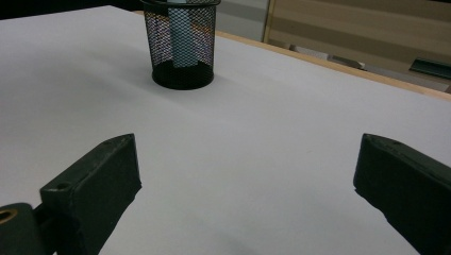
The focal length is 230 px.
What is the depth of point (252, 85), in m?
0.314
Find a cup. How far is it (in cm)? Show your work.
Location: (182, 45)
Endpoints: (149, 45), (214, 45)
Size in the image = 214 - 149 = 65 px
Actual size: about 7.6 cm
Depth = focal length * actual size / size in the image = 230 * 7.6 / 65 = 26.9 cm
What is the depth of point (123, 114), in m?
0.240
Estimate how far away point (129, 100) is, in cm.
26.1
